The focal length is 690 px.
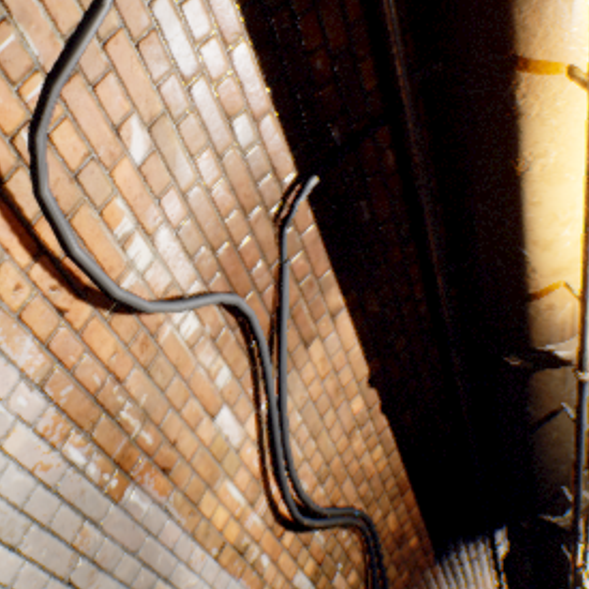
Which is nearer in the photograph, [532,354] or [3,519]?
[3,519]

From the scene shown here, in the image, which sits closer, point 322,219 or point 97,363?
point 97,363

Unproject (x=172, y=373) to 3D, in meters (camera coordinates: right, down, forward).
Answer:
(-0.45, 0.27, 2.45)

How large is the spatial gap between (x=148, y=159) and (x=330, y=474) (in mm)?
2504

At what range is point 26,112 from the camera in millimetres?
1558

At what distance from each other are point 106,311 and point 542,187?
1.44 meters

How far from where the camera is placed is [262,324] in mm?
2874

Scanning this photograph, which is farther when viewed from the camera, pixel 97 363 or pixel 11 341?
pixel 97 363

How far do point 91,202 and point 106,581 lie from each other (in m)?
1.36

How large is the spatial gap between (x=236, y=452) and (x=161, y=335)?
35.3 inches

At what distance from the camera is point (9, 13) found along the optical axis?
4.66 ft

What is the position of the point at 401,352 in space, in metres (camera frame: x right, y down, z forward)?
(0.53, 0.28, 3.95)

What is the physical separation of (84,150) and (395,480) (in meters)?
3.63

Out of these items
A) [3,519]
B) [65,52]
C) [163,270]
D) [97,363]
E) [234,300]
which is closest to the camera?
[65,52]

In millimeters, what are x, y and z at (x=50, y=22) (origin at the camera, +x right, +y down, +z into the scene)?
(-594, -663, 1521)

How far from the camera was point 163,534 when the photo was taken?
270 centimetres

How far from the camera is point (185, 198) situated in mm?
2190

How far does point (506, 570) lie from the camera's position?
20.2ft

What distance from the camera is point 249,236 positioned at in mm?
2559

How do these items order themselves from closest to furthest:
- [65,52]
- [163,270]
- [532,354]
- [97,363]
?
[65,52] < [97,363] < [163,270] < [532,354]

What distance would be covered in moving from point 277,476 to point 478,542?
4065 millimetres

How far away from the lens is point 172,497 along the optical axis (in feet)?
8.81

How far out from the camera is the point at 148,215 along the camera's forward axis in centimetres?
207
